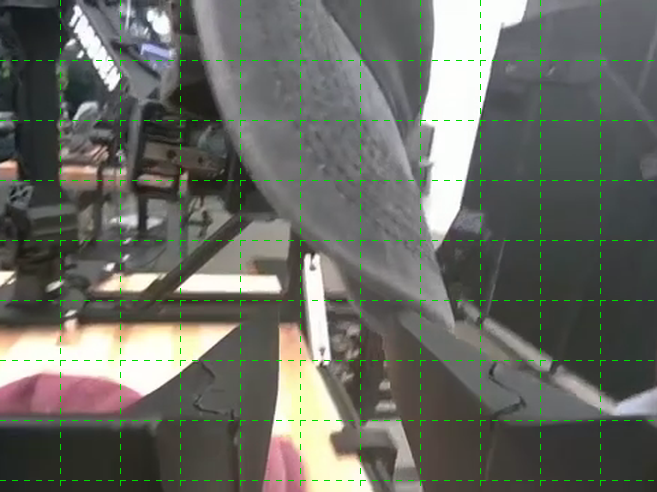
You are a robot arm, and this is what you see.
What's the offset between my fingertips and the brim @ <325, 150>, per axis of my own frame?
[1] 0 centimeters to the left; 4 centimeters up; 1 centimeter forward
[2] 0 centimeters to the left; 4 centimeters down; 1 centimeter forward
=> [1]
